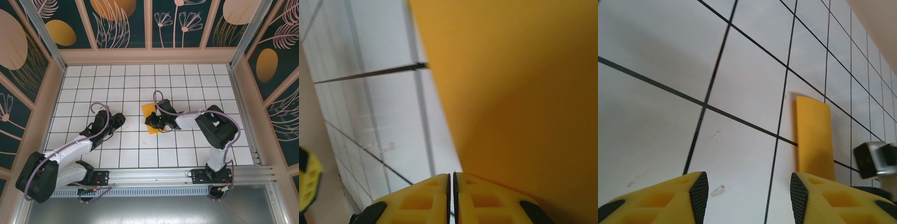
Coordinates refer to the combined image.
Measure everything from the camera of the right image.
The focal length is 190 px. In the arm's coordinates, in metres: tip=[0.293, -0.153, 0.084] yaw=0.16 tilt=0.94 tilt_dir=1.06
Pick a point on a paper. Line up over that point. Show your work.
Paper: pixel (813, 139)
Going straight down, the gripper lands at: (688, 170)
Gap right in the picture ≈ 0.165 m
Gap up in the picture ≈ 0.032 m
Picture right, in the arm's axes = (cos(yaw), sin(yaw)) = (cos(0.16), sin(0.16)) = (0.987, 0.159)
Picture up, in the arm's axes = (-sin(yaw), cos(yaw)) = (-0.159, 0.987)
Move = gap right · picture right + gap up · picture up = 0.165 · (0.987, 0.159) + 0.032 · (-0.159, 0.987) = (0.158, 0.058) m
Target = tip + move = (0.293, -0.153) + (0.158, 0.058) = (0.451, -0.095) m
Distance to move = √(0.158² + 0.058²) = 0.168 m
Already lined up (within 0.02 m)? 0.168 ≥ 0.02, so no
